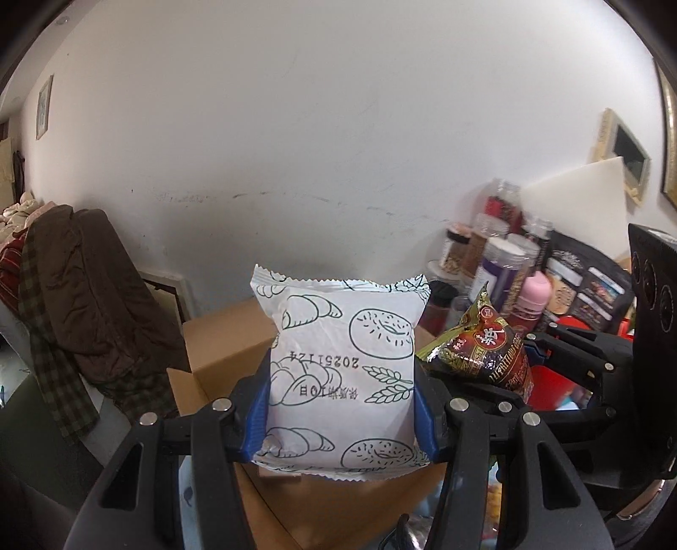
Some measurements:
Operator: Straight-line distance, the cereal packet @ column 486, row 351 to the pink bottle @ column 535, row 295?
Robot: The cereal packet @ column 486, row 351 and the pink bottle @ column 535, row 295 are 373 millimetres apart.
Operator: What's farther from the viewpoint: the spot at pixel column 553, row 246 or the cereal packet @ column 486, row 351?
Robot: In terms of distance to the camera, between the spot at pixel column 553, row 246 and the cereal packet @ column 486, row 351 the larger belongs to the spot at pixel column 553, row 246.
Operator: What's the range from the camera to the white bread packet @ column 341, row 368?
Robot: As far as I can tell, the white bread packet @ column 341, row 368 is 87 millimetres from the camera.
